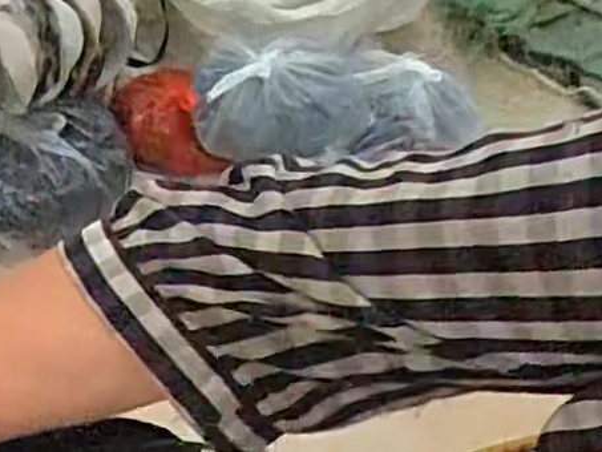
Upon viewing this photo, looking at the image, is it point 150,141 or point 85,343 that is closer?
point 85,343

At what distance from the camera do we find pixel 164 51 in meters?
1.170

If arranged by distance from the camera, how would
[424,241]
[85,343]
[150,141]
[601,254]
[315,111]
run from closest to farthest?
[601,254], [424,241], [85,343], [315,111], [150,141]

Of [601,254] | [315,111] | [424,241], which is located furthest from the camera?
[315,111]

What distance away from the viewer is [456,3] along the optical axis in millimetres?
1442

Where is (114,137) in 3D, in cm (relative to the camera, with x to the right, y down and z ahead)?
(-25.2, -12.0, 109.3)

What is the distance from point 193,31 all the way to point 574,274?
935mm

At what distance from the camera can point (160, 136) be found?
1096mm

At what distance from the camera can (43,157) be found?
1031 millimetres

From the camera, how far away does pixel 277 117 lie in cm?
100.5

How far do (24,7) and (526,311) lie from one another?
35.32 inches

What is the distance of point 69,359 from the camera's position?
305 mm

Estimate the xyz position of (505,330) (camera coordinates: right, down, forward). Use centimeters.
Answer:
(6.5, 3.3, 26.2)

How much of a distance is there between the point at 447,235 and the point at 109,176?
2.853 ft

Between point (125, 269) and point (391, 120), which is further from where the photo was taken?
point (391, 120)

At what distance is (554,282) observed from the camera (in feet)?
0.795

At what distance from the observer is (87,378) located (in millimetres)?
309

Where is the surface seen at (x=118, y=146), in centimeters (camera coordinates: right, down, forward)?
(-24.7, -10.7, 109.4)

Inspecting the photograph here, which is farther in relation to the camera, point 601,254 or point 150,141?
point 150,141

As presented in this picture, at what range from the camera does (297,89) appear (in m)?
1.017

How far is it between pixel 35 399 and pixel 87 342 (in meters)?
0.032

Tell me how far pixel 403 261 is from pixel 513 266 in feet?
0.125
